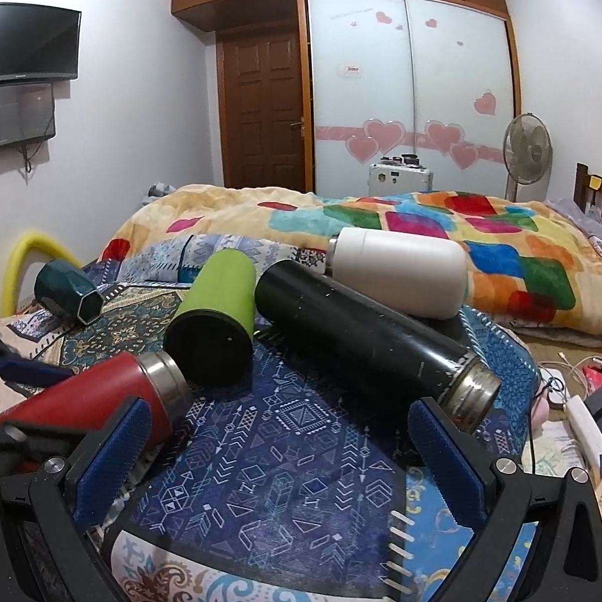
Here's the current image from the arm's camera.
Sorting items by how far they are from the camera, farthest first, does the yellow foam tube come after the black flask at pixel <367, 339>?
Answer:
no
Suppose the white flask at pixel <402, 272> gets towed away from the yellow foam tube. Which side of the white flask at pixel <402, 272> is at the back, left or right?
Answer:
left
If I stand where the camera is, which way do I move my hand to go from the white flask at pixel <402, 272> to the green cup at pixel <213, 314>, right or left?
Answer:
left
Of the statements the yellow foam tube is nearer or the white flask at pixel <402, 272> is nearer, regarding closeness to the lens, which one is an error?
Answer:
the yellow foam tube is nearer
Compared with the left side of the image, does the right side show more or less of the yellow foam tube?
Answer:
less
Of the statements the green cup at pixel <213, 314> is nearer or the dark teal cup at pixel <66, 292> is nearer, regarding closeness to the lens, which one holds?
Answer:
the green cup is nearer
